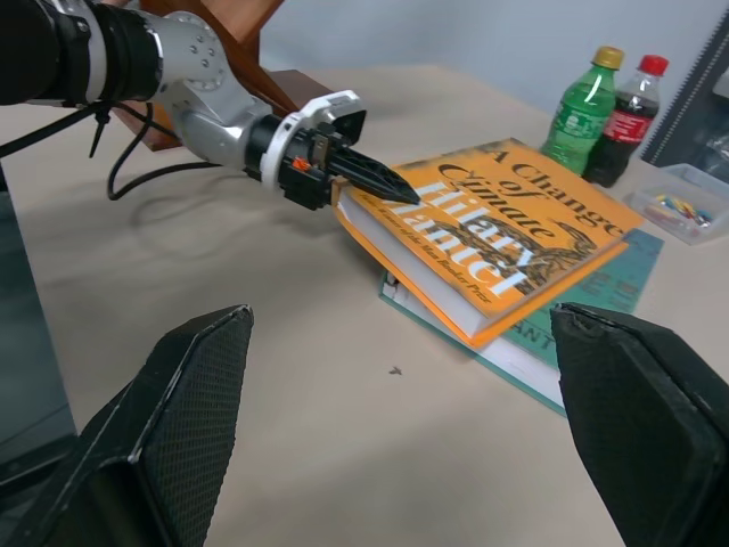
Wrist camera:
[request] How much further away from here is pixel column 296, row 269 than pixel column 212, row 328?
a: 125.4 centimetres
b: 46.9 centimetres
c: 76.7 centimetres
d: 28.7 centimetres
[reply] d
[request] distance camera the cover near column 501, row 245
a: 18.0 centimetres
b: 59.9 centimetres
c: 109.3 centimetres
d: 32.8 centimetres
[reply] d
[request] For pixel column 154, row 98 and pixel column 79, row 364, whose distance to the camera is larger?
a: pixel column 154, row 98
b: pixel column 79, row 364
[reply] a
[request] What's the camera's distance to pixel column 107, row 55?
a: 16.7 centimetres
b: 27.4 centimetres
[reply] b
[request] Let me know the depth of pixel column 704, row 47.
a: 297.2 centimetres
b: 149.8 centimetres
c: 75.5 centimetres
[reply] c
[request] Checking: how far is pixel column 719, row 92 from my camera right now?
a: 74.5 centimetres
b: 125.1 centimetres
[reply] a
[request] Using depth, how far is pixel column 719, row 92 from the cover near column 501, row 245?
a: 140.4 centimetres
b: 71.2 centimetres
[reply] b
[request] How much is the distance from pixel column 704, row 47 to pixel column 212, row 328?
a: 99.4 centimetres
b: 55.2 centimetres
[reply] a
